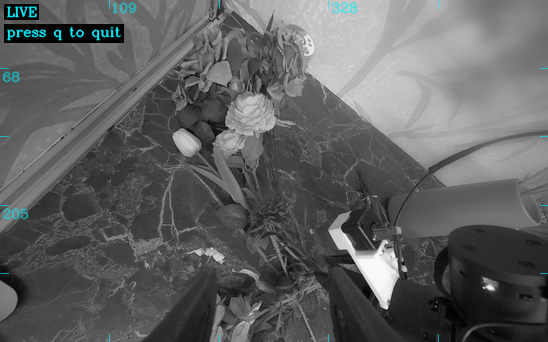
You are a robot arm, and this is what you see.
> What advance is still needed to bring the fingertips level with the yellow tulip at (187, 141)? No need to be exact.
Around 22 cm
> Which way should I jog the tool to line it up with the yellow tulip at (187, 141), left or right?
Left
